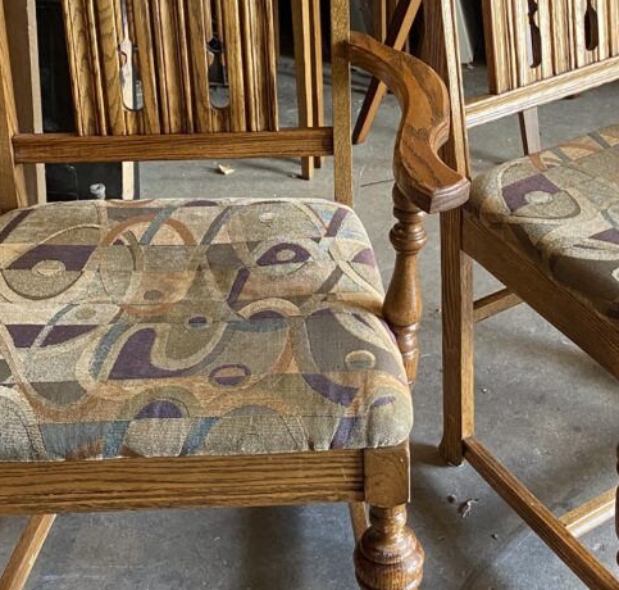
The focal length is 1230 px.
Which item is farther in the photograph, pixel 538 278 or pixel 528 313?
pixel 528 313

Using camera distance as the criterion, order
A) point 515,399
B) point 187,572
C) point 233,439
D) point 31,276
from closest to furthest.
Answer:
point 233,439 → point 31,276 → point 187,572 → point 515,399

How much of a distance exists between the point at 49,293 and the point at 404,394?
0.47 m

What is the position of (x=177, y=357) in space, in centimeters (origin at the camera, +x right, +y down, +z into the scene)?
(-15, 7, 140)

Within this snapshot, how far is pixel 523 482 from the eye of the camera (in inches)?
80.6

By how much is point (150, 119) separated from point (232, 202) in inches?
6.6

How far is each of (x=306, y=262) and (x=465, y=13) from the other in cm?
238

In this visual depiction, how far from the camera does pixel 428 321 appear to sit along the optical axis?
8.28 feet

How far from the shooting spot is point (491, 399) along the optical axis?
2.26 meters

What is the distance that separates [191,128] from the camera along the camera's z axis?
1786 mm

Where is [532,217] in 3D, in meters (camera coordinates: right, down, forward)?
(0.30, -0.11, 1.66)

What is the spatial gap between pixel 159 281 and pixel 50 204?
0.30 metres

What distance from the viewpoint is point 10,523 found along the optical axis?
202 cm

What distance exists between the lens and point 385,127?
3424 millimetres

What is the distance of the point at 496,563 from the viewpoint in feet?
6.16

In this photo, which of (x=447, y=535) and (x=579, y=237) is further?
(x=447, y=535)

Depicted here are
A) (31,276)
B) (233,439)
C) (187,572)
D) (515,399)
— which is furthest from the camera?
(515,399)

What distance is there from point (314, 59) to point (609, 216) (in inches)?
19.8

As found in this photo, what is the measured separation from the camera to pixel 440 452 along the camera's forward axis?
2.11m

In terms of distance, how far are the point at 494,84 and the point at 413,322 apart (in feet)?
1.61

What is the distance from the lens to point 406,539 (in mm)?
1405

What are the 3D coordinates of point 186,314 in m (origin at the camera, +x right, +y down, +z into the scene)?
(-0.15, 0.02, 1.48)

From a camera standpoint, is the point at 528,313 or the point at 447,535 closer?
the point at 447,535
